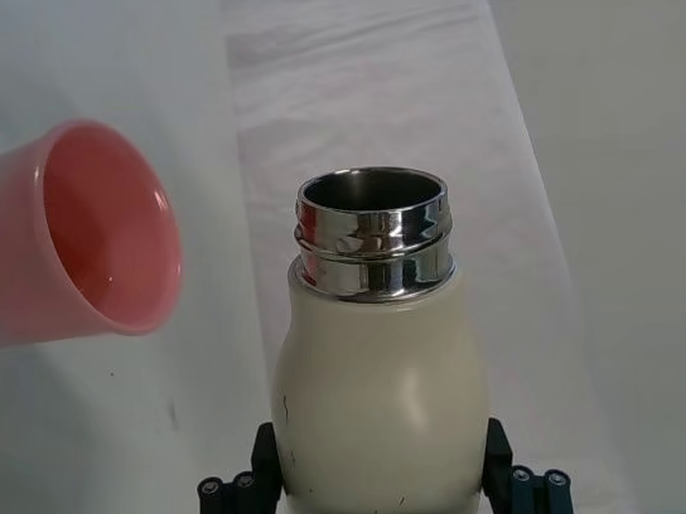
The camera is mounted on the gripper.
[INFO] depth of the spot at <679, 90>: 72.8 cm
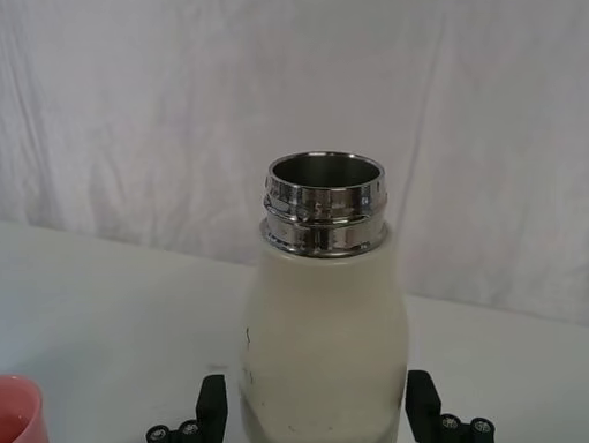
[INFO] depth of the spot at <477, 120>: 44.4 cm
